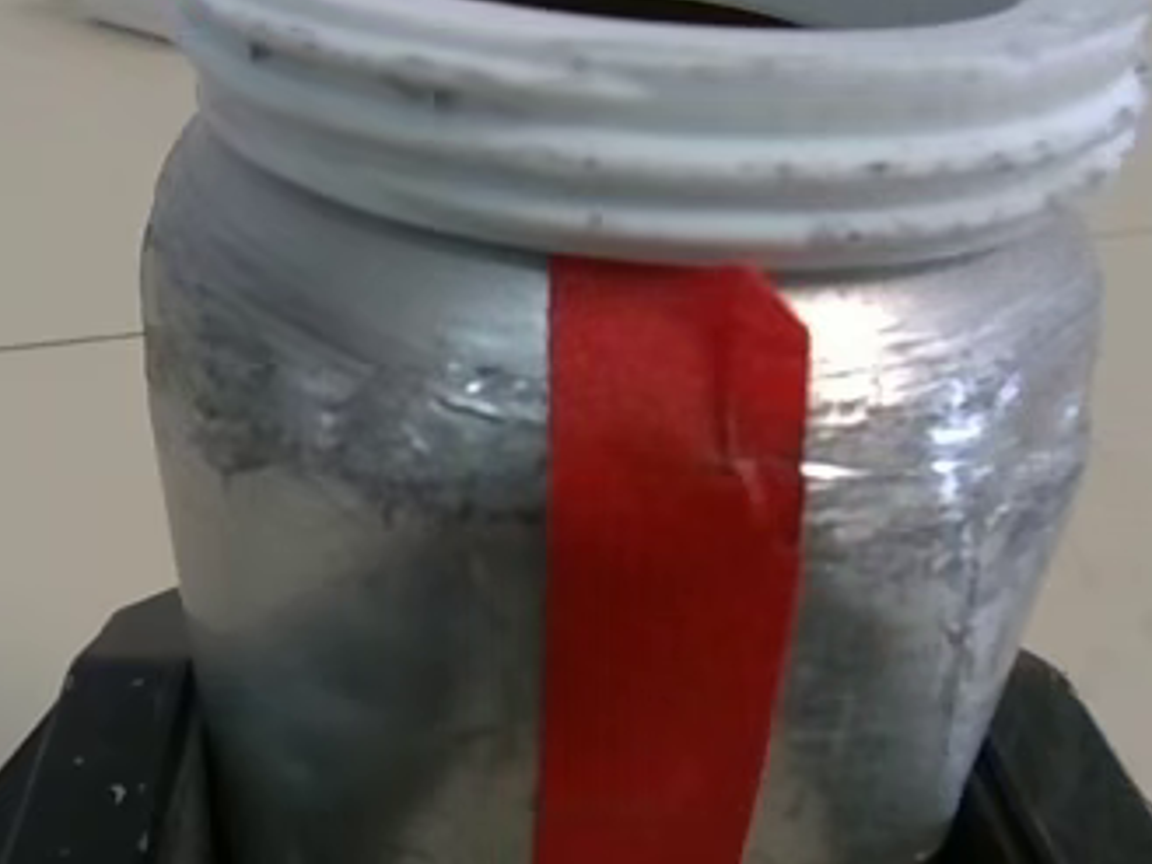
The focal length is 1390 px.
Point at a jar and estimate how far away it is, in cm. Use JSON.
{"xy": [439, 131], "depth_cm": 5.3}
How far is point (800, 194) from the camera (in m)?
0.053
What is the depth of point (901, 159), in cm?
5.3
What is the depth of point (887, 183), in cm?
5.3
